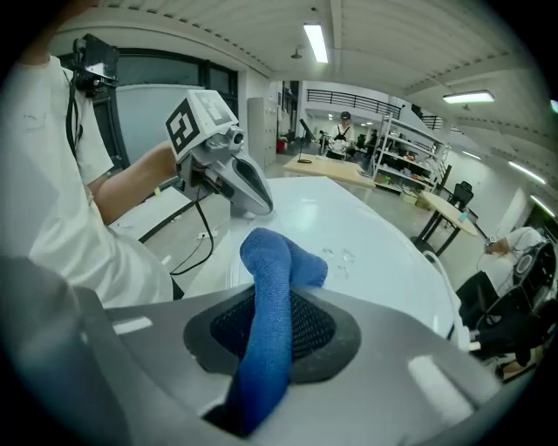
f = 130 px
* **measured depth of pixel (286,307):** 7 cm
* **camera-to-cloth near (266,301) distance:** 7 cm
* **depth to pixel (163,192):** 155 cm
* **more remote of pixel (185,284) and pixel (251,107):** pixel (251,107)
